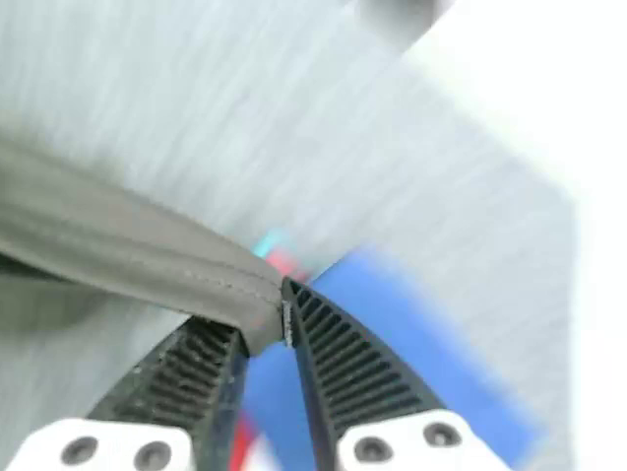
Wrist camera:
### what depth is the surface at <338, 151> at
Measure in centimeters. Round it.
37 cm

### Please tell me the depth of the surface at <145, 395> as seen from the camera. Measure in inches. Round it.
3 in

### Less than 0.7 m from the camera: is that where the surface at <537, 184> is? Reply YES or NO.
YES

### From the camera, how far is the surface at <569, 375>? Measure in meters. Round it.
0.45 m

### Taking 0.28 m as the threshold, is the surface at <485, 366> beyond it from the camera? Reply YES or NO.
YES

